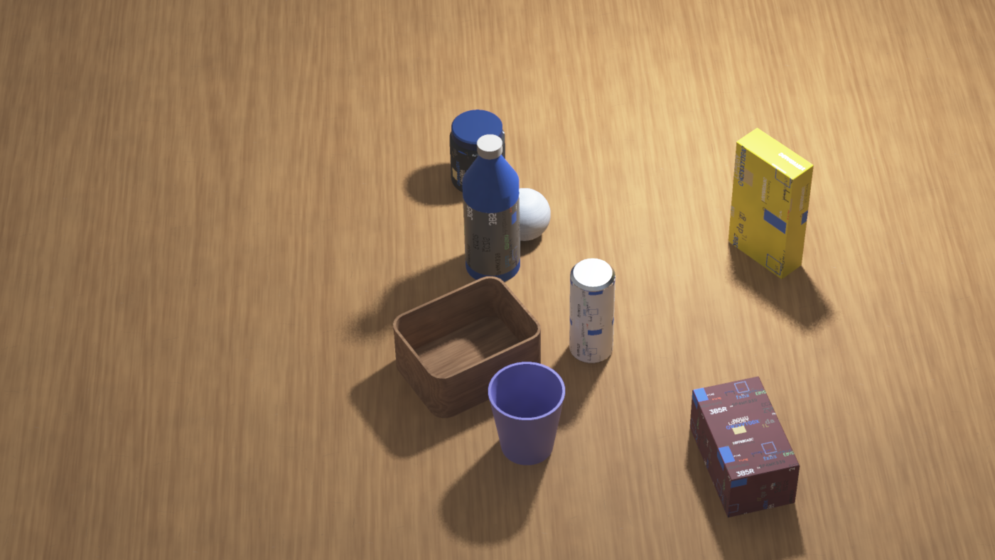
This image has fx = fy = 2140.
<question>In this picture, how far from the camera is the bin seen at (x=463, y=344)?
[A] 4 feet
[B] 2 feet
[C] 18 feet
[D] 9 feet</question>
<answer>[D]</answer>
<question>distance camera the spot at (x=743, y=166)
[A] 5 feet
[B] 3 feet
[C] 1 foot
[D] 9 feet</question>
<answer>[D]</answer>
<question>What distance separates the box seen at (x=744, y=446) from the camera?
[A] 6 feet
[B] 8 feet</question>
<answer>[B]</answer>
